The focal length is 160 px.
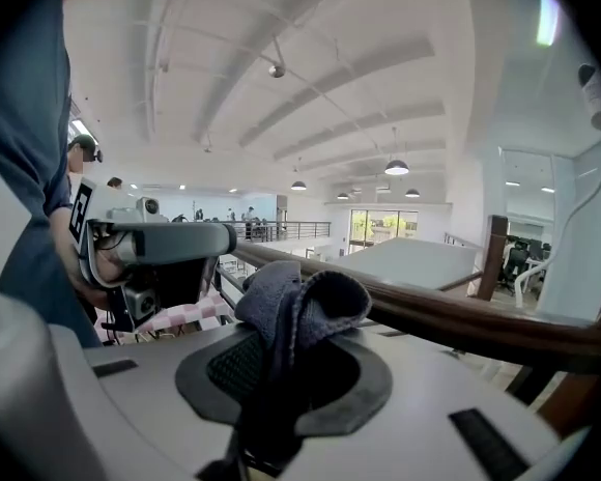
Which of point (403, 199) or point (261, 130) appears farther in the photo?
point (403, 199)

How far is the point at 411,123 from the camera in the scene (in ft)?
9.081

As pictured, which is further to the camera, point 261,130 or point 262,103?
point 261,130

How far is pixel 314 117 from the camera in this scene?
10.999ft

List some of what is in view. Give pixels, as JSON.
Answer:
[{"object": "bunched dark blue-grey cloth", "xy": [298, 294]}]

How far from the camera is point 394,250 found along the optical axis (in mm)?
1522

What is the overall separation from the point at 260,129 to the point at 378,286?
4.847m

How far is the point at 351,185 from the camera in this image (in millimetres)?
6602

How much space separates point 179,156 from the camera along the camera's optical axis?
3757mm

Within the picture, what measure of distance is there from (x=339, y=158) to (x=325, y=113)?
2071 millimetres

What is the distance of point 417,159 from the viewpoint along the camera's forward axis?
409.7cm

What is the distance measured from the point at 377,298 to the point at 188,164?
580.4cm

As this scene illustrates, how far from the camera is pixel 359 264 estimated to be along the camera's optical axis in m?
1.832

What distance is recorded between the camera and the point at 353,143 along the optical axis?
13.774ft

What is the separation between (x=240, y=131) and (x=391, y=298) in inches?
205.58

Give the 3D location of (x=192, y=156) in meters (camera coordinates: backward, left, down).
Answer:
(-3.985, 3.367, -2.706)

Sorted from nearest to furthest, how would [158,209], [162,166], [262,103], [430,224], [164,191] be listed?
[158,209] → [262,103] → [162,166] → [164,191] → [430,224]

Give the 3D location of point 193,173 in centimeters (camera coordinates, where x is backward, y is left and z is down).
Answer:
(-418.0, 338.9, -217.2)
